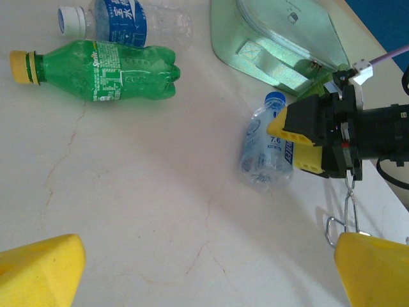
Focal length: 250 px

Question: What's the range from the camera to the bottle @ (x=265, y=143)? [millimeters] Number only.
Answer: 315

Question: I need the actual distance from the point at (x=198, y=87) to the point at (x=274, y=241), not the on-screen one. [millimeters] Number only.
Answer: 241

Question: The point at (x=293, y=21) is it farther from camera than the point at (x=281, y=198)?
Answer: yes

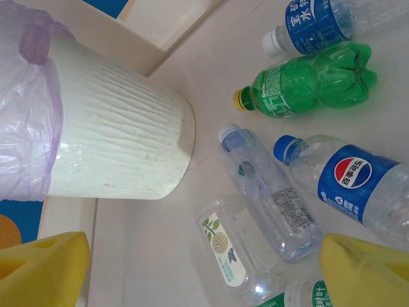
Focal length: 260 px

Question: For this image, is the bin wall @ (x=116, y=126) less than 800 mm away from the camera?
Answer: yes

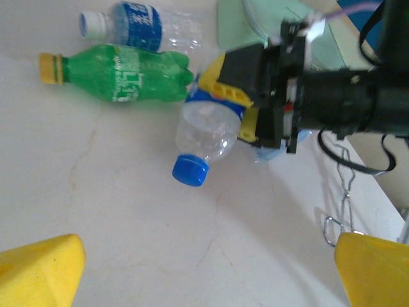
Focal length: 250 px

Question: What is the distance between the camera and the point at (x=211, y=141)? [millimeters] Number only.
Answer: 234

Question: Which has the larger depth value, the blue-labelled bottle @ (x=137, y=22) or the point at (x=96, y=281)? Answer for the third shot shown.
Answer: blue-labelled bottle @ (x=137, y=22)

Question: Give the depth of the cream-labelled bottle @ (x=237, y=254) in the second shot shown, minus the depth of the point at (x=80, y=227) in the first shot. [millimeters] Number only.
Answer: 52

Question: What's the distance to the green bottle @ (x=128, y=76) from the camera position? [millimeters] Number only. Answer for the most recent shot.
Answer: 264

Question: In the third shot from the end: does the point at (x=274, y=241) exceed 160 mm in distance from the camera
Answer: yes

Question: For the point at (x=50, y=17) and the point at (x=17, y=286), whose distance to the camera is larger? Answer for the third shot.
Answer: point at (x=50, y=17)

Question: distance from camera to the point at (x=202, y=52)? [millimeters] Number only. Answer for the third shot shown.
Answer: 437

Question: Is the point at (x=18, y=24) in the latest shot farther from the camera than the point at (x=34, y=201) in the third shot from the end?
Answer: yes

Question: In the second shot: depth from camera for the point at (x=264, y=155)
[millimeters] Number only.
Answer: 304

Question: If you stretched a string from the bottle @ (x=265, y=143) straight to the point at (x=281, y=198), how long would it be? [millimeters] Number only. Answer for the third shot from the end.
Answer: 95

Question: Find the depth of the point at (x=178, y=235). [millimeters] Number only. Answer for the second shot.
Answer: 437

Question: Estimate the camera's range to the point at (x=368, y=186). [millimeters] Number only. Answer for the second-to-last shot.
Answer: 191

